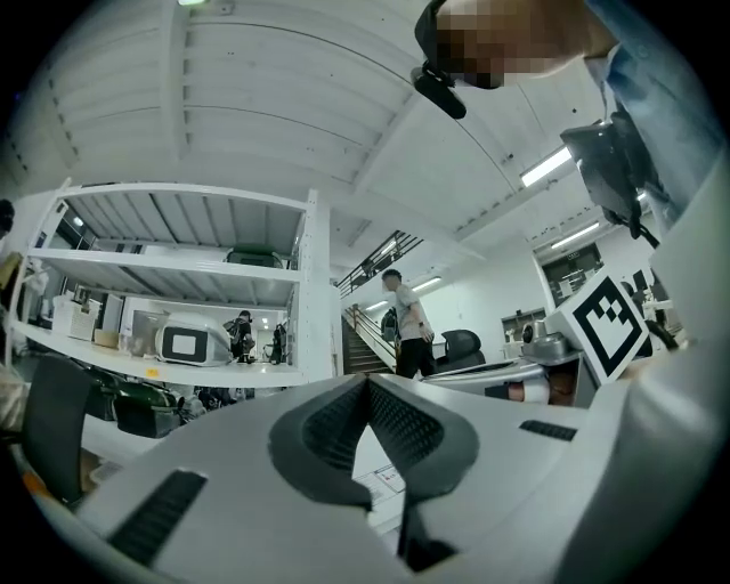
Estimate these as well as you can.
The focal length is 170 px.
Input: Camera-wise, the point at column 355, row 161 or the stairs at column 363, row 354, which is closer?
Output: the point at column 355, row 161
Input: Guess how far the point at column 485, row 282 is from the lens.
Output: 326 cm
Input: what is distance of the point at column 443, row 193 to the camera
Output: 196 cm
Input: What's the depth of the point at column 359, row 313 in this frame?
Output: 502 cm
